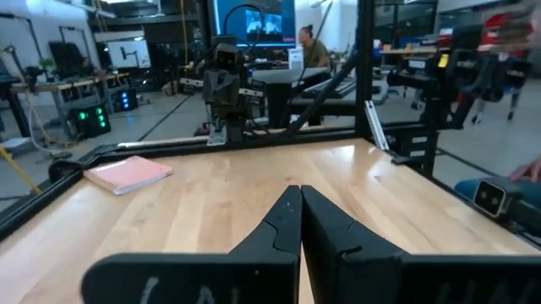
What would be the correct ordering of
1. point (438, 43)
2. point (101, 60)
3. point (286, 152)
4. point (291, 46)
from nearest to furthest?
point (286, 152) < point (291, 46) < point (438, 43) < point (101, 60)

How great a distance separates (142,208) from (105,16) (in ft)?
19.551

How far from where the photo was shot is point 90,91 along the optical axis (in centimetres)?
481.7

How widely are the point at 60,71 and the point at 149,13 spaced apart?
188.0 cm

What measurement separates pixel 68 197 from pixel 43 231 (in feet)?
0.406

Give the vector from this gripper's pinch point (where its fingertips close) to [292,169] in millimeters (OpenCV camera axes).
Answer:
(35, 14, 504)

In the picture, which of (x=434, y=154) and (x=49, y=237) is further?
(x=434, y=154)

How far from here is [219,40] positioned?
0.603m

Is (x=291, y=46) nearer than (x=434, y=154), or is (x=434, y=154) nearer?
(x=434, y=154)

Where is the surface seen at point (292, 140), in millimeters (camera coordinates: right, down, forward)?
(57, -40, 775)

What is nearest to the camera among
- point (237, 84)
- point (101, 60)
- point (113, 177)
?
point (237, 84)

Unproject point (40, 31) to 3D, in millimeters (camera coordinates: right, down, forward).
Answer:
(-3761, -1993, 4387)

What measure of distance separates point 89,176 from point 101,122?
4.452 meters

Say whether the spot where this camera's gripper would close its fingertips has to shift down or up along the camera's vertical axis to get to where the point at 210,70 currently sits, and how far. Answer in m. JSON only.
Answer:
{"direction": "up", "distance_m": 0.195}

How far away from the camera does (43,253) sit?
381mm

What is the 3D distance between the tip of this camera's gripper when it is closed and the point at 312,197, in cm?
1.9

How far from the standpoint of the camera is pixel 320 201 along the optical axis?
0.089 meters

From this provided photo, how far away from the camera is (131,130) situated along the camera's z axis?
4.450 m

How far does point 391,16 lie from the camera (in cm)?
526.3

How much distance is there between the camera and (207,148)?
747 mm

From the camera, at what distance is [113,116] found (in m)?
5.381

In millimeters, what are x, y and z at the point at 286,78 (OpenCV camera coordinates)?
(59, -316, 1130)

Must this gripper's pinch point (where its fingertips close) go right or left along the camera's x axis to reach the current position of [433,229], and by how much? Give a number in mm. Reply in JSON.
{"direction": "right", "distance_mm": 217}

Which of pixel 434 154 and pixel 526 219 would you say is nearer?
pixel 526 219

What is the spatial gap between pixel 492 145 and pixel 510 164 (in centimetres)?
55.5

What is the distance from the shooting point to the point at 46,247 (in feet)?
1.295

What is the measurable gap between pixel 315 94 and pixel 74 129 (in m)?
4.416
